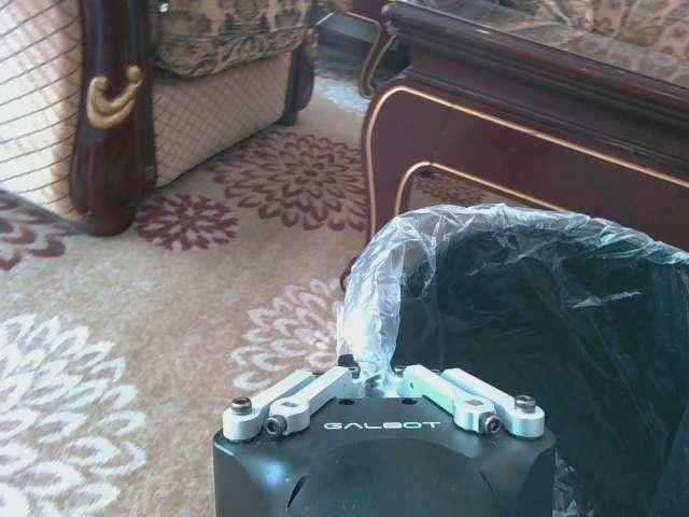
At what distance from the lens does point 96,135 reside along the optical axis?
676 mm

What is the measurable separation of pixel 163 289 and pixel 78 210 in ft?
0.65

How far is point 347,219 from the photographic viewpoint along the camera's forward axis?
41.97 inches

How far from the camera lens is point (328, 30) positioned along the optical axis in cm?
249.8

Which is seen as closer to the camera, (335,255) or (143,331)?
(143,331)

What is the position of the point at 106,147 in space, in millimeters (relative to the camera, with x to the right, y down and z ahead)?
(-398, -194, 698)

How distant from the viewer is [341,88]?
194.3 cm

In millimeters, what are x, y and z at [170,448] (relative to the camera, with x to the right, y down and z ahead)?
(-224, 235, 537)

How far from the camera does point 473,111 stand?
0.59 meters

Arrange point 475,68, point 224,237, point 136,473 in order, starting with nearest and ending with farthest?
point 136,473, point 475,68, point 224,237

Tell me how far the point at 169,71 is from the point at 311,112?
0.86m

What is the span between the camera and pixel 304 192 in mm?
1124

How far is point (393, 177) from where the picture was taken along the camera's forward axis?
687 mm

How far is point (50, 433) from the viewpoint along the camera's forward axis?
518mm

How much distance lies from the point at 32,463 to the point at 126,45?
59.8 cm

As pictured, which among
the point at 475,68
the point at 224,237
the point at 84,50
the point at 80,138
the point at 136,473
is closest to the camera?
the point at 136,473

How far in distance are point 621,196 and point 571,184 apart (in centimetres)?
6.8

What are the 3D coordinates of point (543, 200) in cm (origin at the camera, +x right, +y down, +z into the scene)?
(29.1, -9.4, 62.4)

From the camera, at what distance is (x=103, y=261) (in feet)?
2.51

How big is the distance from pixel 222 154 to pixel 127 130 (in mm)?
462

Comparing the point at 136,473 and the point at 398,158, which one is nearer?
the point at 136,473

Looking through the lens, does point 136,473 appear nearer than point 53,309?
Yes

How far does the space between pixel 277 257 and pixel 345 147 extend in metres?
0.68
